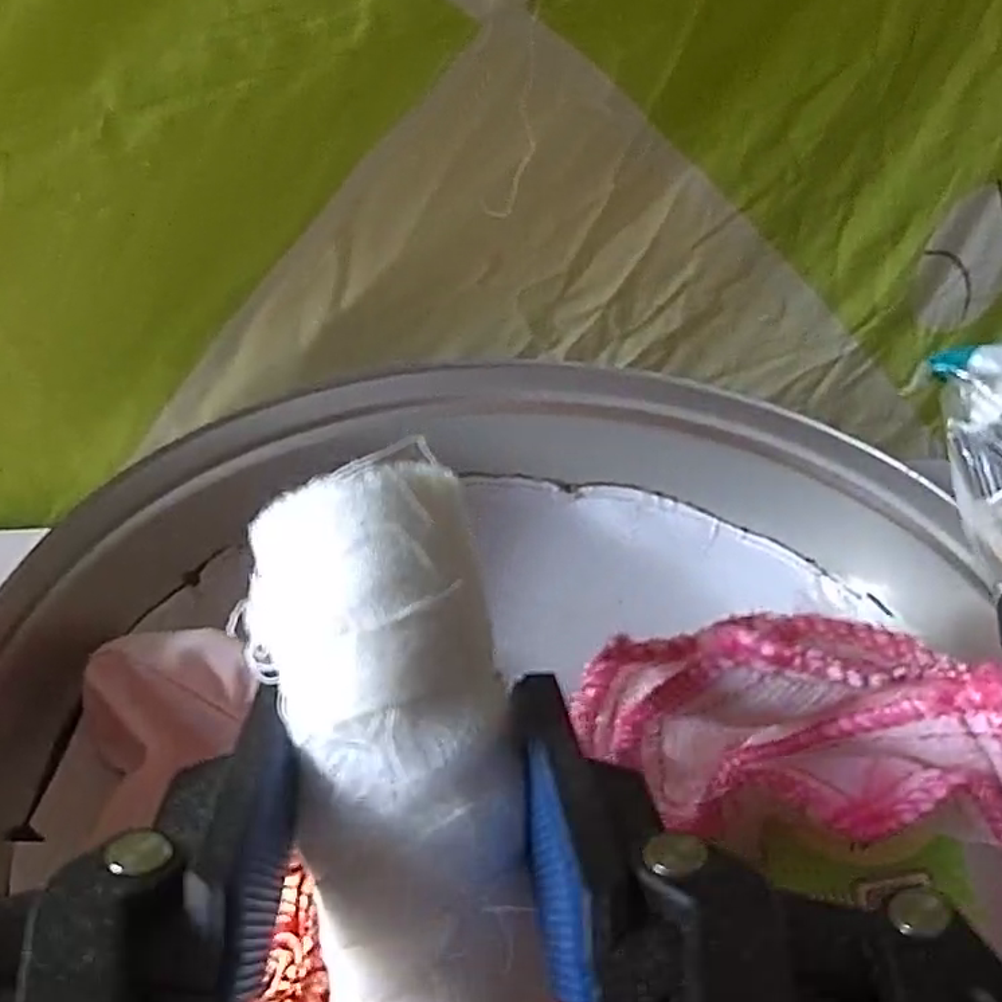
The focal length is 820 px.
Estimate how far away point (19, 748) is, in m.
0.179
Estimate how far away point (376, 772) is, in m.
0.095
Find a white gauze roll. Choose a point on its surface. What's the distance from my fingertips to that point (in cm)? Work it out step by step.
Where the fingertips would meet: at (404, 706), depth ~ 13.1 cm
White gauze roll: at (366, 614), depth ~ 9.7 cm
Forward = object depth - fingertip depth = 9.7 - 13.1 = -3.4 cm
Right of the fingertips ~ -0.4 cm
Down from the fingertips ~ -2.0 cm
Distance = sqrt(forward**2 + right**2 + down**2) = sqrt((-3.4)**2 + (-0.4)**2 + (-2.0)**2) = 4.0 cm
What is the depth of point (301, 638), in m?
0.098
